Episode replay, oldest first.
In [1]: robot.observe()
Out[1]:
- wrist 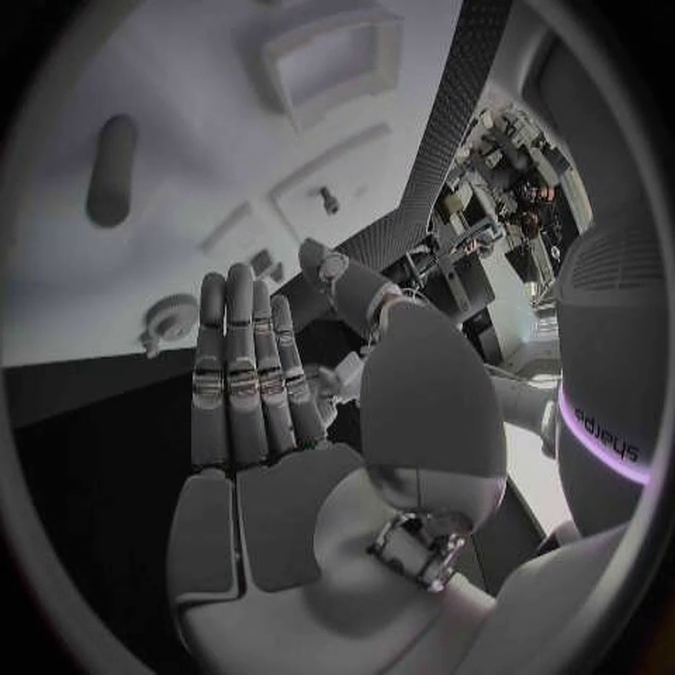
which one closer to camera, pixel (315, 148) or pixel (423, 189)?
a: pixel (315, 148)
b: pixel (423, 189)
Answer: a: pixel (315, 148)
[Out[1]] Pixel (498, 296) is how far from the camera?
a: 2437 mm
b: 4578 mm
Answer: a: 2437 mm
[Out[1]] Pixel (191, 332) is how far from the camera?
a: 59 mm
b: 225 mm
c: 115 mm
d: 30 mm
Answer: b: 225 mm
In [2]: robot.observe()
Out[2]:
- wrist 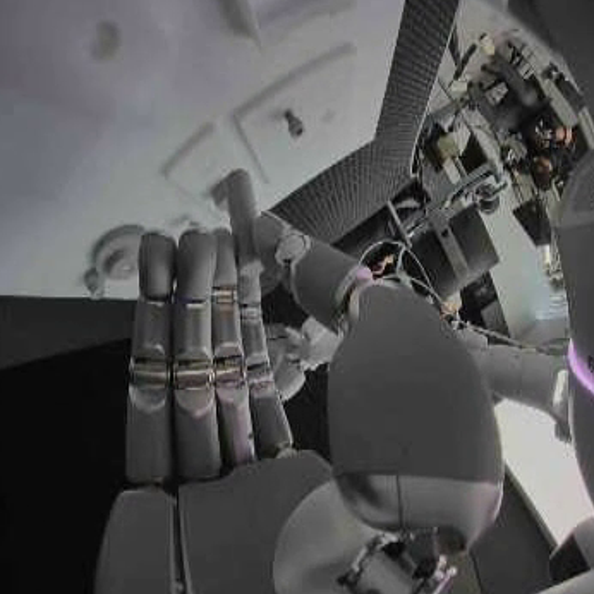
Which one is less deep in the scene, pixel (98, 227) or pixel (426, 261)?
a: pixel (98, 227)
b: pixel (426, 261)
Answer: a: pixel (98, 227)
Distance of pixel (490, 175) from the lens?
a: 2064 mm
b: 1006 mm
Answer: b: 1006 mm
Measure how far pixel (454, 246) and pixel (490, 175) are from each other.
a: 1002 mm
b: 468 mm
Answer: b: 468 mm
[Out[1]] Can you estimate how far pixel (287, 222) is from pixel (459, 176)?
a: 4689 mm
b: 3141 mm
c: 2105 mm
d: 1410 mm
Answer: d: 1410 mm
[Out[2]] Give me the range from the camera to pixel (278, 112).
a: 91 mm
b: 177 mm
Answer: b: 177 mm
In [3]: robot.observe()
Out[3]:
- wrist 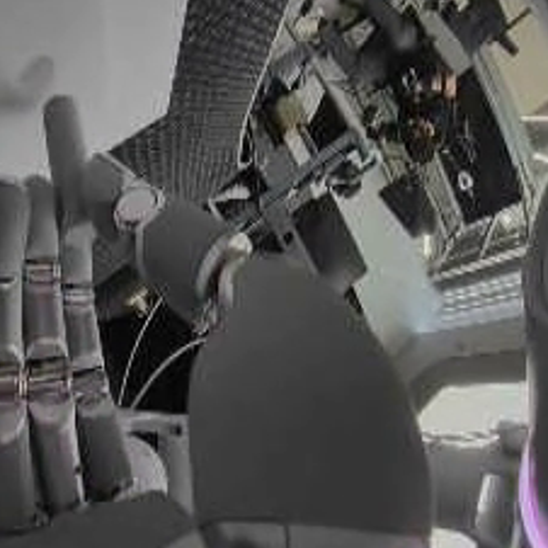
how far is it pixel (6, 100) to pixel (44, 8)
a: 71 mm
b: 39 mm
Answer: b: 39 mm
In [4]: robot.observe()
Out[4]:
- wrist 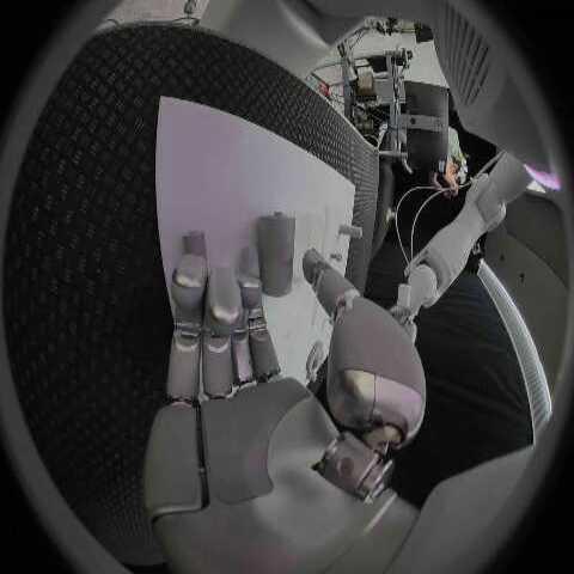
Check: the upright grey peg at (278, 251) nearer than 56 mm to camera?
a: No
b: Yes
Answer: a: No
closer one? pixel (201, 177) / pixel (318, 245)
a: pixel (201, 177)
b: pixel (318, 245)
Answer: a: pixel (201, 177)
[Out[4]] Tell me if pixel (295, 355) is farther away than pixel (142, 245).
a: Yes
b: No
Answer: a: Yes
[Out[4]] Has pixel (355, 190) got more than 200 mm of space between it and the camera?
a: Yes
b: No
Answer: a: Yes
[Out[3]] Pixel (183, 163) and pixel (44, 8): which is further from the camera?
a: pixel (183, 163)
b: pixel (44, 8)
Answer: a: pixel (183, 163)
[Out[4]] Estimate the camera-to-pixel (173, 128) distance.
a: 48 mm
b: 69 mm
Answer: b: 69 mm
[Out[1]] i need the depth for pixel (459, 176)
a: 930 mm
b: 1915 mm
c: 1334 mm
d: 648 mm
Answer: a: 930 mm
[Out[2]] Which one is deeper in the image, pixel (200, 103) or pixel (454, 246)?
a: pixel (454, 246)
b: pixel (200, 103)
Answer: a: pixel (454, 246)
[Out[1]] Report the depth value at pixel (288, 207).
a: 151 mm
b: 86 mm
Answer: a: 151 mm
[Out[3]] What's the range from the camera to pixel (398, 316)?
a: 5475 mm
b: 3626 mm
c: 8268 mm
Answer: b: 3626 mm
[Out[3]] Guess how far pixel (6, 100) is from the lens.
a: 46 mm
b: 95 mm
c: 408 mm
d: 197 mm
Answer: b: 95 mm
